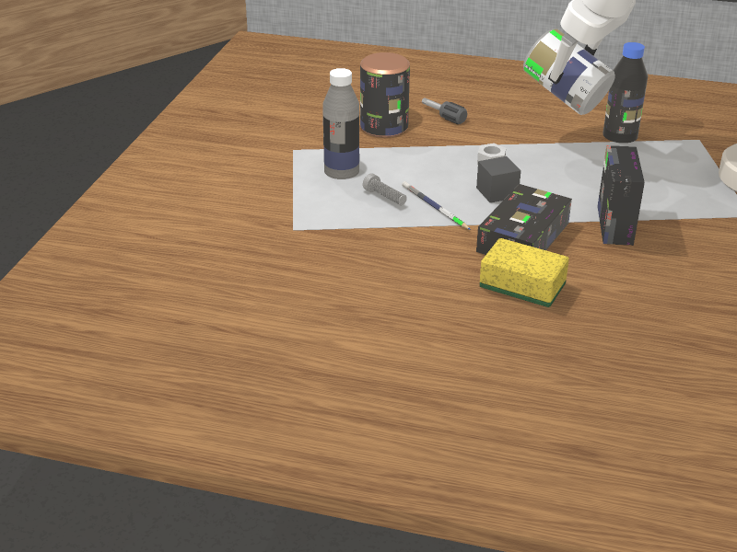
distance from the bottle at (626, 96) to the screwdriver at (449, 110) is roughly 0.27 m
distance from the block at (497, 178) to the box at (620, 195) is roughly 0.18 m
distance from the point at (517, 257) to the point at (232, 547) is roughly 0.97 m
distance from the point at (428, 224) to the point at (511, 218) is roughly 0.12 m
